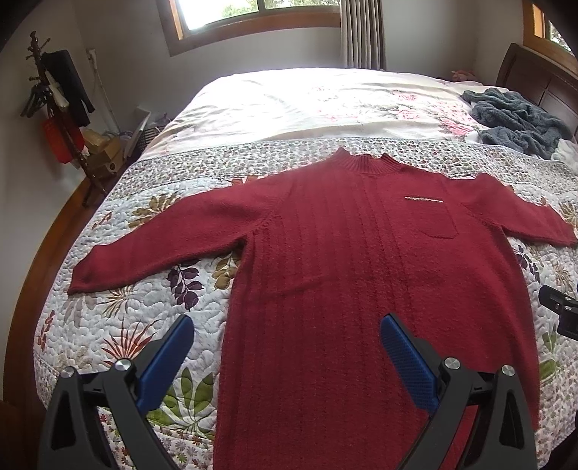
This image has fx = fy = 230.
Input: Can you tell how far the quilt at (136, 320) is from the camera? Round it. Use a full sentence. It may not be in the frame, in which case answer "can't see it".
Output: The camera is separated from the quilt at (136, 320) by 0.27 m.
Input: How far are the surface at (301, 221) and the surface at (149, 125) from each other? Round it. Use a full sentence.
Output: The direct distance between the surface at (301, 221) and the surface at (149, 125) works out to 2.04 m.
Input: Measure the surface at (321, 137) to the surface at (393, 201), straight line. Round it. Use a full sentence.
Output: The 3D distance between the surface at (321, 137) and the surface at (393, 201) comes to 0.30 m.
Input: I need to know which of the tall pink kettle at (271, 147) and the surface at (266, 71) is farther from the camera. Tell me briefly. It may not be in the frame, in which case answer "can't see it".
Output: can't see it
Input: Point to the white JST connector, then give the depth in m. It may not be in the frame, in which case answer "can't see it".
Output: can't see it
